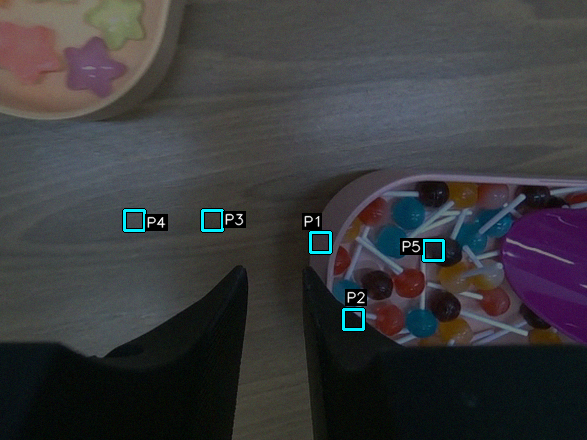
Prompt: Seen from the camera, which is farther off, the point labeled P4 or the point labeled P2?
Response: The point labeled P4

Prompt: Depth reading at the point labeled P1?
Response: About 173 mm

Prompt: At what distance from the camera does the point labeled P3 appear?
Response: About 179 mm

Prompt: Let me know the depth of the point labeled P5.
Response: About 184 mm

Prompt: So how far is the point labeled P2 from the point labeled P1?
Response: About 81 mm

